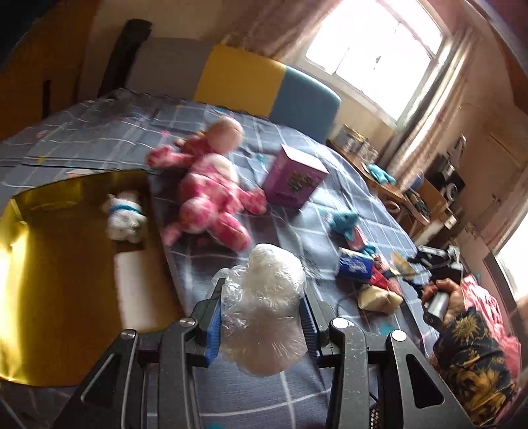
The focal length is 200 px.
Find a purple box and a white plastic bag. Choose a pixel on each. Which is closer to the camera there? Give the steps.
Purple box: at (296, 173), depth ≈ 39.1 cm
White plastic bag: at (263, 337), depth ≈ 9.6 cm
Depths: 9.6 < 39.1
Closer to the camera: white plastic bag
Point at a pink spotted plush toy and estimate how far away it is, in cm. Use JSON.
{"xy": [224, 201], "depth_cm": 28.7}
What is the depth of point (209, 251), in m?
0.288
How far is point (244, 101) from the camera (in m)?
0.826
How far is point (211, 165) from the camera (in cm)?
28.9
